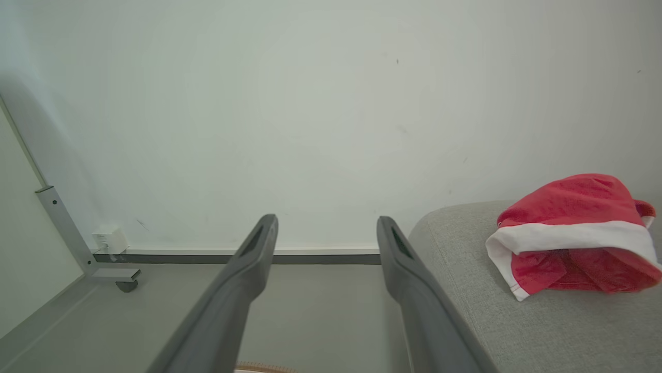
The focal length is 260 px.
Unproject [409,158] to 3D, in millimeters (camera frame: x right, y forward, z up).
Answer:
(211, 675, 129)

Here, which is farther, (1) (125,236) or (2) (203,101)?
(1) (125,236)

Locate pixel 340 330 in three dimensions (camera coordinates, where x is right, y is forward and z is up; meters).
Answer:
(0.025, 0.643, -0.316)

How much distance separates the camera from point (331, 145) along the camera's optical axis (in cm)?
68.4

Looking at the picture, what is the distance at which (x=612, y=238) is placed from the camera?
199mm

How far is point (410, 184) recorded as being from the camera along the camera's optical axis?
2.321 feet

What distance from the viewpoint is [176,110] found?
68.8 cm

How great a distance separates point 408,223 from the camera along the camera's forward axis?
759 mm

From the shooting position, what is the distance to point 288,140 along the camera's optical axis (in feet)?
2.267

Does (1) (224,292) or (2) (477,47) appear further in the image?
(2) (477,47)

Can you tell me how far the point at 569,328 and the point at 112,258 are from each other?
4.150ft

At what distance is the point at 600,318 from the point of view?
0.222 m

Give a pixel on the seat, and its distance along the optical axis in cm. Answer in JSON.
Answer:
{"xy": [492, 321], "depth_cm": 26.3}

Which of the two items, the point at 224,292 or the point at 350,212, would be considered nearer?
the point at 224,292

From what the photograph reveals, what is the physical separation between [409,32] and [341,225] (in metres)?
0.526

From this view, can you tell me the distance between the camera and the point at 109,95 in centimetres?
68.9

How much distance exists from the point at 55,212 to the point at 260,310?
0.672m

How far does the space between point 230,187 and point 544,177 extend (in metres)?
0.881
